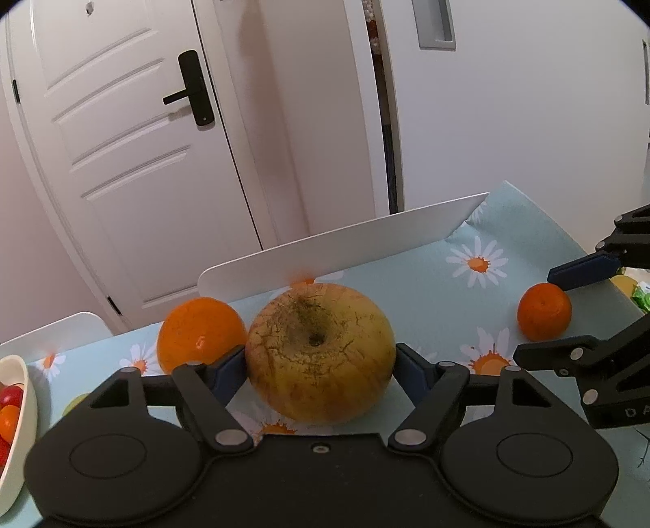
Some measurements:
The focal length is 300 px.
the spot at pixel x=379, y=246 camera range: 247 mm
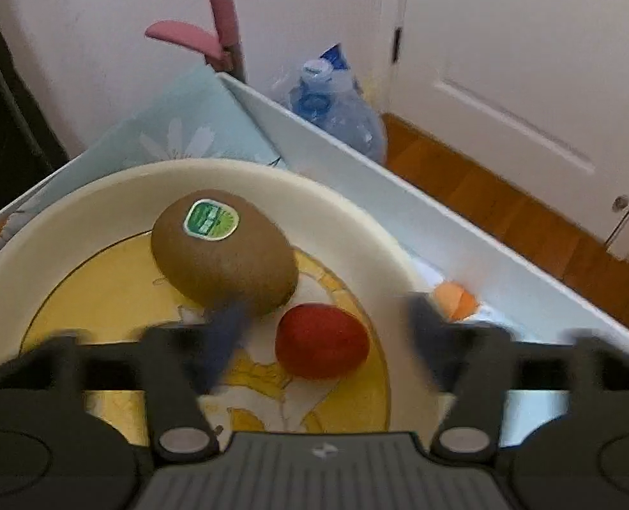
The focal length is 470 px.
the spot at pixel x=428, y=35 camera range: 1105 mm
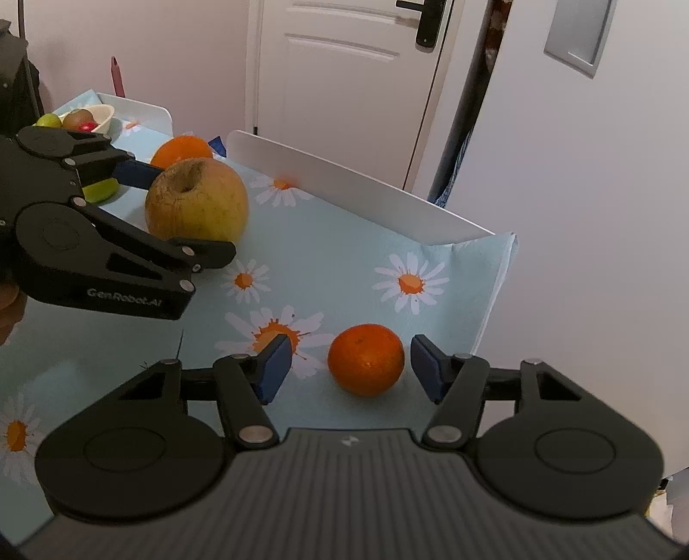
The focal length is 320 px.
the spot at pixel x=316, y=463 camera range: 49 mm
